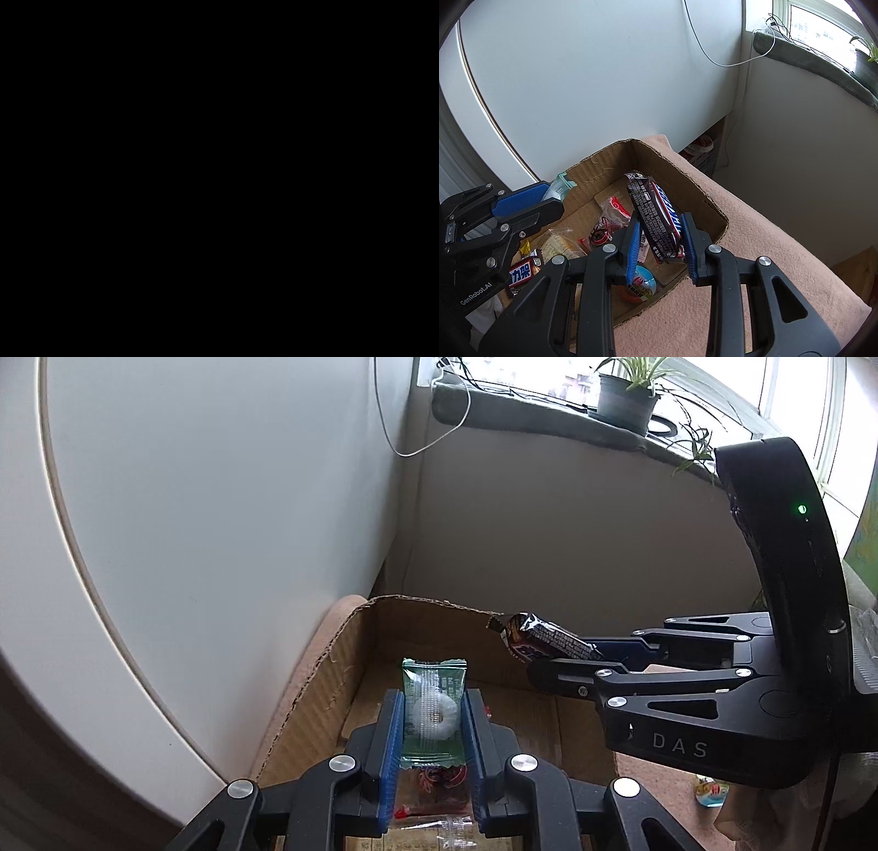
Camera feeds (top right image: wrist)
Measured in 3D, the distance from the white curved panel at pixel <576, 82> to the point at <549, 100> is 4.2 centimetres.
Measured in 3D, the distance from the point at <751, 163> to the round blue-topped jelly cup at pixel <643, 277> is 67.0 centimetres.
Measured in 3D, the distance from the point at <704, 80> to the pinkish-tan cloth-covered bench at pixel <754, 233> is 35.5 centimetres.
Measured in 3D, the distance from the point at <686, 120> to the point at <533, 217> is 38.6 centimetres.
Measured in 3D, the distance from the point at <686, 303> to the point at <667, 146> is 25.0 centimetres.
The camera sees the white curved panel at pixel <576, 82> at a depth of 17.7 centimetres.
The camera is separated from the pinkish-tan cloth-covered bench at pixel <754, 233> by 17.7 centimetres.
